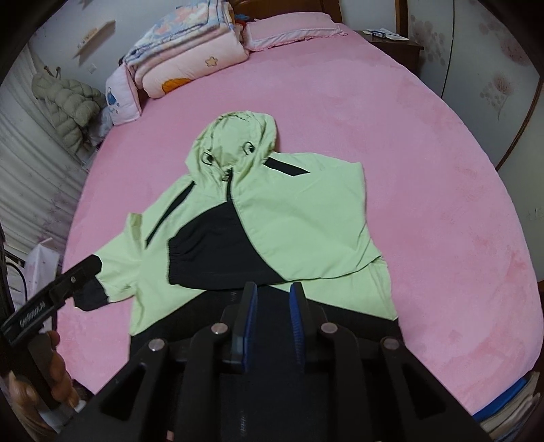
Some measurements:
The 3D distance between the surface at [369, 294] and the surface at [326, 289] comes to 7.2 centimeters.
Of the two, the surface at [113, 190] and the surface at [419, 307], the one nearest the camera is the surface at [419, 307].
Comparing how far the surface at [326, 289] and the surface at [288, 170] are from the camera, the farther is the surface at [288, 170].
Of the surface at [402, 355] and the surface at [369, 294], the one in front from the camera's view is the surface at [402, 355].
